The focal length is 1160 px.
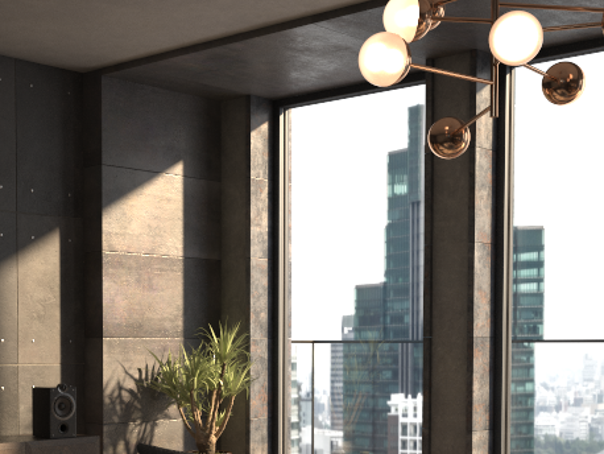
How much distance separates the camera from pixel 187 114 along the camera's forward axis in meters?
8.83

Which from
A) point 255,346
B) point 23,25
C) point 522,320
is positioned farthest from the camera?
point 255,346

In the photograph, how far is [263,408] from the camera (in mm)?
8756

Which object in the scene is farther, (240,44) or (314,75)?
(314,75)

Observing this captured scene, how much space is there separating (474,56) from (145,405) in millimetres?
3254

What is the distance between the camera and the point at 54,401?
7304mm

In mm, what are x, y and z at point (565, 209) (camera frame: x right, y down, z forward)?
(1631, -95, 7500)

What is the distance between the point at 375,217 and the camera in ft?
27.7

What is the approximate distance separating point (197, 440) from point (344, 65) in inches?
108

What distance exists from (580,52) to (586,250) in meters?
1.21

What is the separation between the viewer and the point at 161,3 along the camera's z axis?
6.73m

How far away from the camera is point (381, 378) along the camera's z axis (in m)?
8.27

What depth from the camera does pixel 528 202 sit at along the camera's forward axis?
25.2 ft

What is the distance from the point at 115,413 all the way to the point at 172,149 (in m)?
1.99

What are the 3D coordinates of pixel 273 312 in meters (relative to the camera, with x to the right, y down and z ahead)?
(-0.22, 0.65, 8.90)

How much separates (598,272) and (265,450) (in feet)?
9.46

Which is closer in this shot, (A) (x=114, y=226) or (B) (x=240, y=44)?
(B) (x=240, y=44)

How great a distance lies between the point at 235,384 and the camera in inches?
320

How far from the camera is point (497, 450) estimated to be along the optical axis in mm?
7584

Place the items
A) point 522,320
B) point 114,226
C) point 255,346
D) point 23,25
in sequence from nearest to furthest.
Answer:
1. point 23,25
2. point 522,320
3. point 114,226
4. point 255,346

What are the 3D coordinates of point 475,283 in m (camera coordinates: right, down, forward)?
(1.10, 0.36, 7.53)

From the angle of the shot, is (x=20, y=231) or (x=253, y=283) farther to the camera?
(x=253, y=283)

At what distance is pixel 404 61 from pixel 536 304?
141 inches
